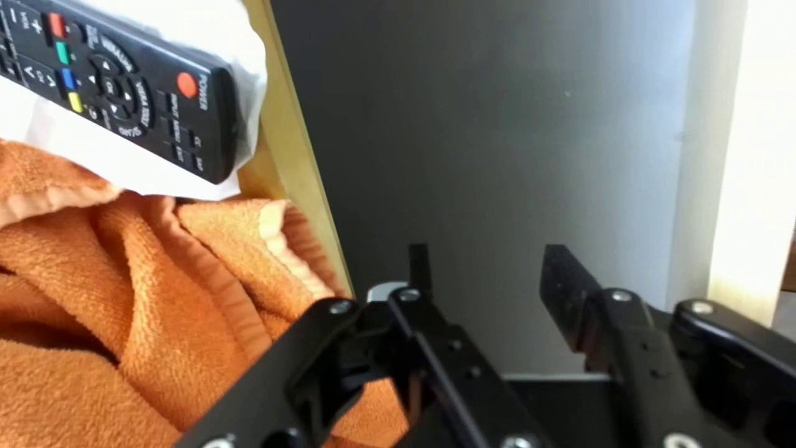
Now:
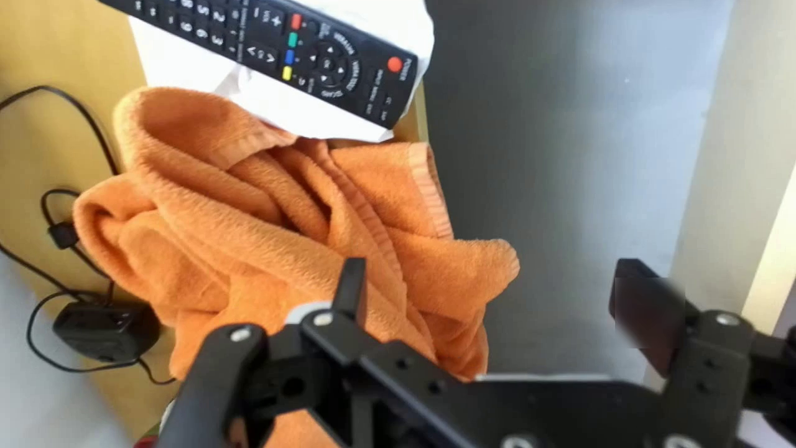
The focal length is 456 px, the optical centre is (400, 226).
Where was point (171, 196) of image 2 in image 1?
out of view
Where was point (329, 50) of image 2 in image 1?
[105, 65]
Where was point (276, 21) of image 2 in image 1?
[37, 26]
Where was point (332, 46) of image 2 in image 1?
[106, 61]
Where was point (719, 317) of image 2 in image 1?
on the gripper
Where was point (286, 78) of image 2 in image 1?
[77, 110]
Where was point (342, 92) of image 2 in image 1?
[139, 129]
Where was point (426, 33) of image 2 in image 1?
[244, 31]
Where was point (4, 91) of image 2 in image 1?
out of view
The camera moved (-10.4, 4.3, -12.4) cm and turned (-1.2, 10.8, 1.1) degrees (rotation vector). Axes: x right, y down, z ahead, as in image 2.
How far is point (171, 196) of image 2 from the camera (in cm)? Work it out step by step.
Match in image 1: out of view, so can't triangulate
Depth by eye ≈ 22.8 cm
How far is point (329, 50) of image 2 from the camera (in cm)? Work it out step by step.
Match in image 1: (105, 65)
Lens distortion: small
Without the rotation = (105, 65) rotated by (1.2, -10.8, -1.1) degrees = (-43, 34)
Shift in x = -43 − 329 = -372 px
Pixels from centre = -43 − 400 = -443 px
Depth = (focal length × move right − pixels from centre × move ahead) / shift = (456 × (-10.4) − (-443) × (-12.4)) / (-372) = (-4742.4 − 5493.2) / (-372) = -10235.6 / (-372) = 27.5 cm
